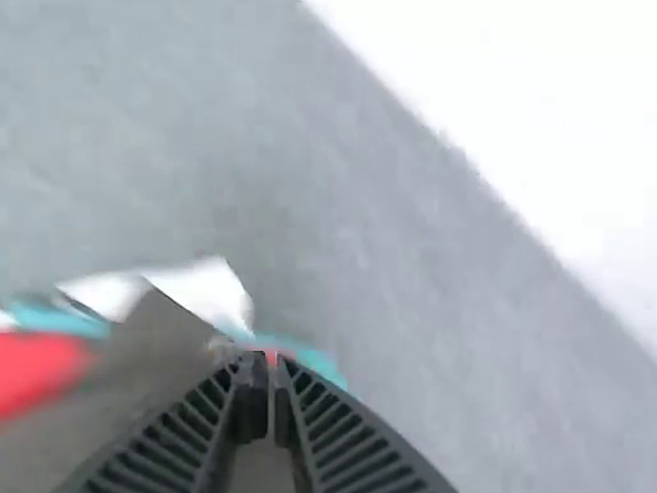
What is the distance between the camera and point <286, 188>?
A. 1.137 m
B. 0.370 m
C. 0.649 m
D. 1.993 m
B.
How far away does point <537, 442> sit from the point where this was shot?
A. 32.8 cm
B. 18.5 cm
A.
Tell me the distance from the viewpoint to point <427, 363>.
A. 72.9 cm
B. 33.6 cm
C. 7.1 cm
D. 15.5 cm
B.
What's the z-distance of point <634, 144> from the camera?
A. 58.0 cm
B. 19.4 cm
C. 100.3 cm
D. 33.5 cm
D.
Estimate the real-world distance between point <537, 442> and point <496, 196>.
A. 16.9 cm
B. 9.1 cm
A.
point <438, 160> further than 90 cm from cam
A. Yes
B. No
B.
